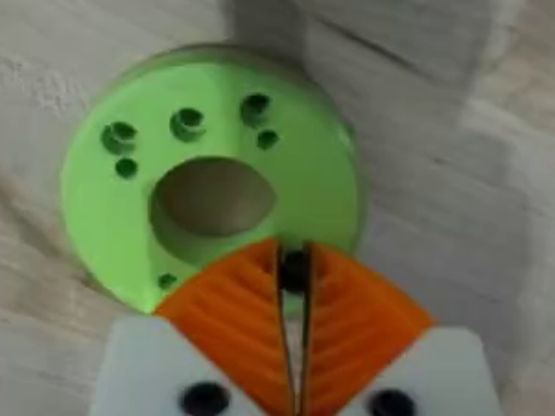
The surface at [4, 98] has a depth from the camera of 198mm.
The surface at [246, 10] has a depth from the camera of 188mm.
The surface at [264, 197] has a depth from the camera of 212mm.
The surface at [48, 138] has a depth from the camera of 205mm.
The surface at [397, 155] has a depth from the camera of 210mm.
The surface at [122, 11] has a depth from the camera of 187mm.
